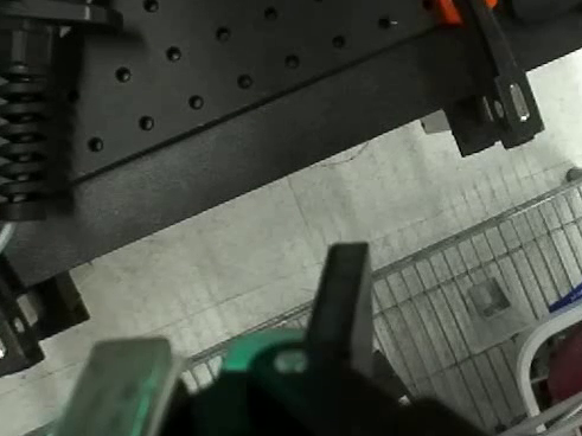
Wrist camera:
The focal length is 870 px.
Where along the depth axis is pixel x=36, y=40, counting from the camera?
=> approx. 35.9 cm
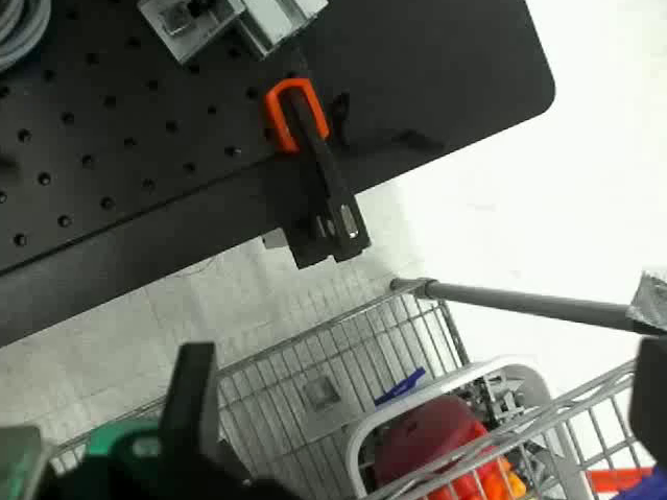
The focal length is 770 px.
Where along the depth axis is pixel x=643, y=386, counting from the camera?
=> approx. 16.1 cm
